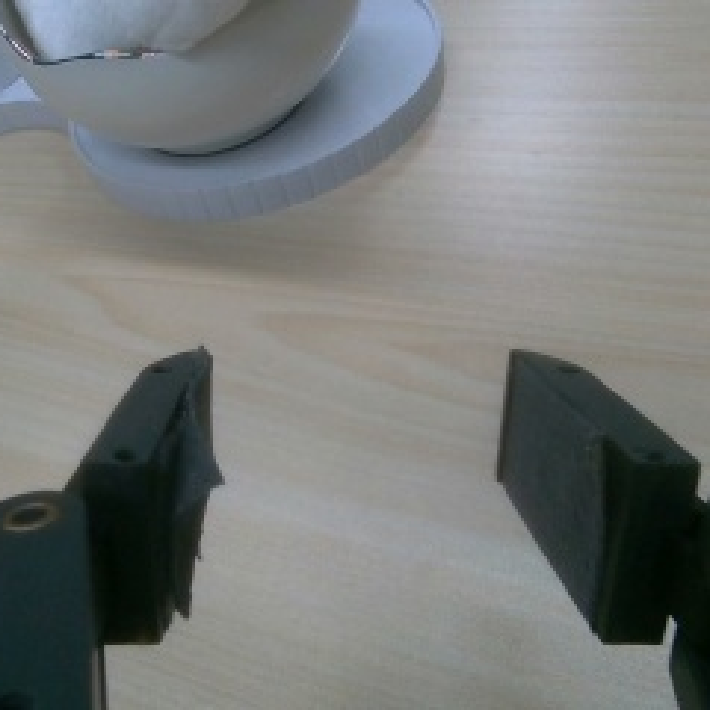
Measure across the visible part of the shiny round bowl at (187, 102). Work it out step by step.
True size ≈ 10.0 cm
Edge pixels: (25, 76), (320, 76)
Apparent size = 320 - 25 = 295 px
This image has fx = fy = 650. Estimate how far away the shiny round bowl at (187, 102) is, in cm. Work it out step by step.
Depth = focal length · true size / apparent size = 650 · 10.0 / 295 = 22.0 cm
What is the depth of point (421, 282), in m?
0.205
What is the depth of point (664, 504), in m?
0.071
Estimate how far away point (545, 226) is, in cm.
20.7
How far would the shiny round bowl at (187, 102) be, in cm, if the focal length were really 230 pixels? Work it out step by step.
Depth = focal length · true size / apparent size = 230 · 10.0 / 295 = 7.8 cm
